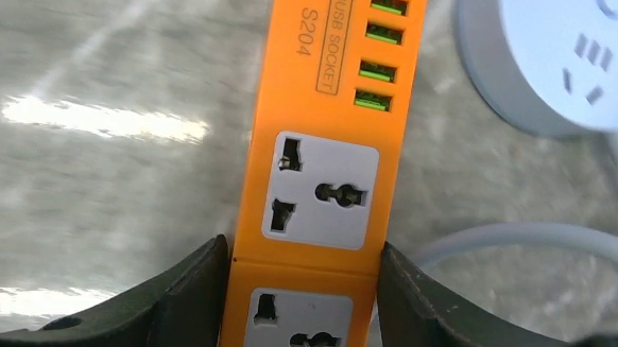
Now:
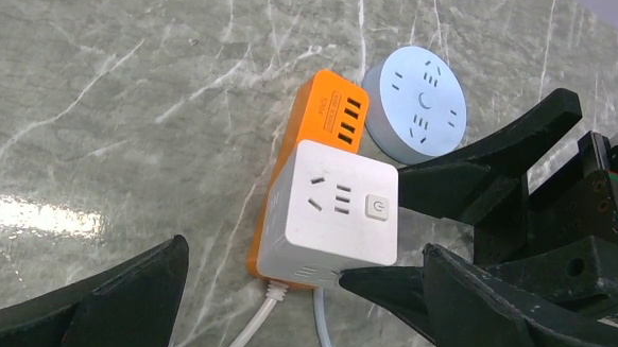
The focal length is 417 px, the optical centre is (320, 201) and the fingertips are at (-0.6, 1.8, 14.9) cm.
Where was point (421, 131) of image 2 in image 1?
[592, 74]
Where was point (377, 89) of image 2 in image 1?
out of view
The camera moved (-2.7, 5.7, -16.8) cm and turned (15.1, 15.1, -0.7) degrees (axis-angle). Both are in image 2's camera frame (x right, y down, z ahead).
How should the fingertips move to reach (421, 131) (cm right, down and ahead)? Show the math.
In image 1: (592, 74)
Lens distortion: small
Corrected for the turn = (592, 74) rotated by (-15.1, -15.1, 0.7) degrees = (449, 198)
Parallax in y = 198 - 131 = 67 px
Pixels from centre = 198 - 201 = -3 px
Depth = (focal length × move down - pixels from centre × move ahead) / parallax = (417 × 5.7 - (-3) × (-16.8)) / 67 = (2376.9 - 50.4) / 67 = 2326.5 / 67 = 34.7 cm
Right of the camera = (x - centre x) × depth / focal length = (421 - 320) × 34.7 / 417 = 8.4 cm
Down from the camera = (y - centre y) × depth / focal length = (131 - 201) × 34.7 / 417 = -5.8 cm
From the fingertips = (right, down, depth) - fingertips = (8.4, -5.8, 34.7) - (-0.6, 1.8, 14.9) = (9.0, -7.6, 19.8) cm
Is that point where the fingertips would close? no
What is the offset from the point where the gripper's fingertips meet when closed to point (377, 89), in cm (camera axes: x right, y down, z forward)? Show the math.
In image 1: out of view, so can't triangulate
Depth by eye ≈ 33.6 cm
Right of the camera = (x - centre x) × depth / focal length = (377 - 320) × 33.6 / 417 = 4.6 cm
Down from the camera = (y - centre y) × depth / focal length = (89 - 201) × 33.6 / 417 = -9.0 cm
From the fingertips = (right, down, depth) - fingertips = (4.6, -9.0, 33.6) - (-0.6, 1.8, 14.9) = (5.2, -10.8, 18.7) cm
Is that point where the fingertips would close? no
